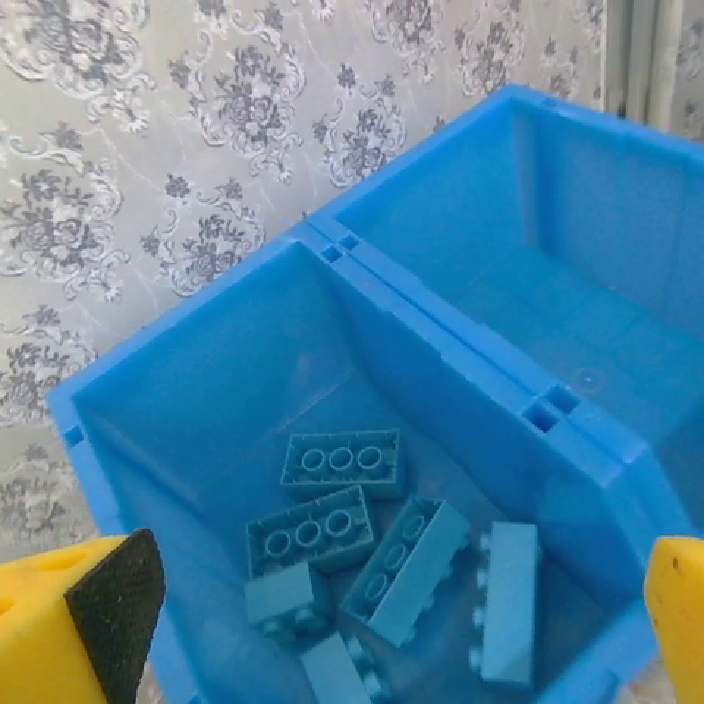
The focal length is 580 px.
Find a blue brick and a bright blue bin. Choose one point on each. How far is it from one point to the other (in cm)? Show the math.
Blue brick: at (326, 462), depth ≈ 31.3 cm
Bright blue bin: at (481, 233), depth ≈ 37.2 cm
Offset in the image plane ≈ 16.6 cm
Depth offset = 37.2 - 31.3 = 5.9 cm
Total distance = √(offset in the image plane² + depth offset²) = √(16.6² + 5.9²) = 17.6 cm
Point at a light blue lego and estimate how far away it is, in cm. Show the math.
Location: (390, 593)
Opposite edges: (371, 628), (447, 504)
Apparent size = √((447 - 371)² + (628 - 504)²) = 145 px
Actual size ≈ 6.2 cm
Depth = focal length × actual size / apparent size = 580 × 6.2 / 145 = 24.8 cm
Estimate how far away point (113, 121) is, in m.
0.264
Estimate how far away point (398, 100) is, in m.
0.358
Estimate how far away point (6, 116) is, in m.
0.238
